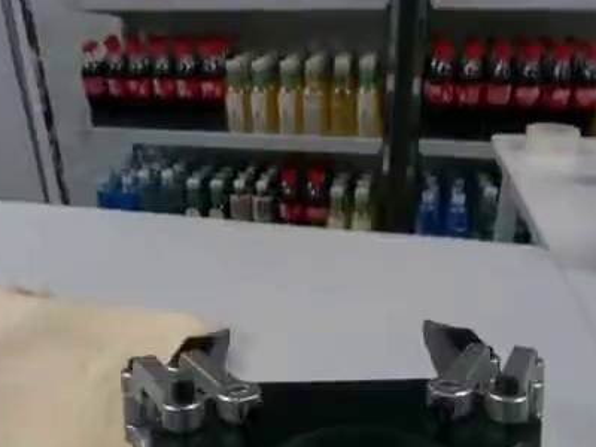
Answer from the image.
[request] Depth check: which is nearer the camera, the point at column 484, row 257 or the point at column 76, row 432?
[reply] the point at column 76, row 432
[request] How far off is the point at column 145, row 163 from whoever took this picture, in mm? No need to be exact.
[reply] 1674 mm
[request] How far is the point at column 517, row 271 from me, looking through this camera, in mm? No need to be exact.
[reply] 511 mm
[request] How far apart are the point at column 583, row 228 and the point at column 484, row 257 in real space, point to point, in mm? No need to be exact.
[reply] 175 mm
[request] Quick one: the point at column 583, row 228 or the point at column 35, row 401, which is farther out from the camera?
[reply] the point at column 583, row 228
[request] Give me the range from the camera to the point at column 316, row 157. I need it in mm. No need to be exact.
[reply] 1533 mm
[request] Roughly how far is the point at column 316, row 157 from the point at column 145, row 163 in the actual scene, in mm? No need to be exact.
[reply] 585 mm
